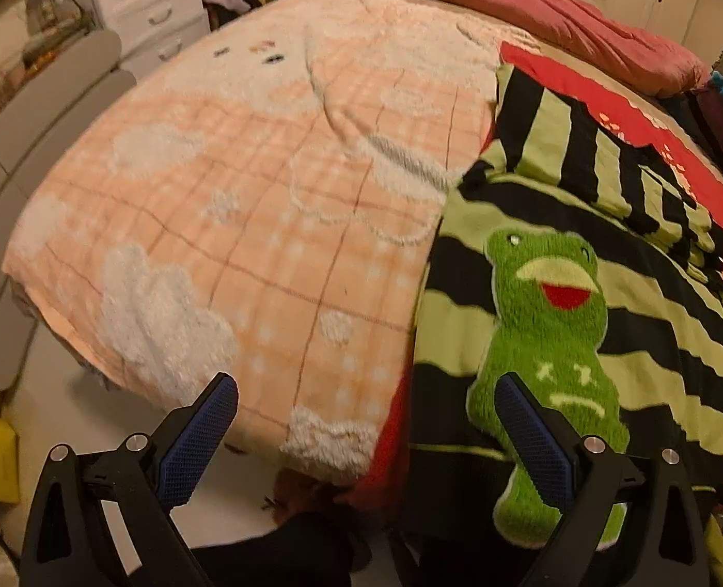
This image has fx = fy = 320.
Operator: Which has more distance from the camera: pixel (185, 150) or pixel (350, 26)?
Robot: pixel (350, 26)
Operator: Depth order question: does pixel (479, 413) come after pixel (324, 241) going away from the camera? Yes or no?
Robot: no
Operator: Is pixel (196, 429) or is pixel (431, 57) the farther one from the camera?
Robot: pixel (431, 57)
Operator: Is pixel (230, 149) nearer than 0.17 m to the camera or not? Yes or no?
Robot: no
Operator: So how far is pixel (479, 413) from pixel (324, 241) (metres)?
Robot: 0.147
